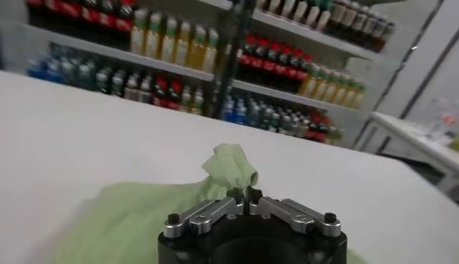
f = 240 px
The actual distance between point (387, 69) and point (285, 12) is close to 0.72 m.
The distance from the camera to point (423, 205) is 0.56 m.
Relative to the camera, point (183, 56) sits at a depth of 1.22 m.
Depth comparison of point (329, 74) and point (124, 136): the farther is point (329, 74).
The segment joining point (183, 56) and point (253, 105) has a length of 0.50 m.
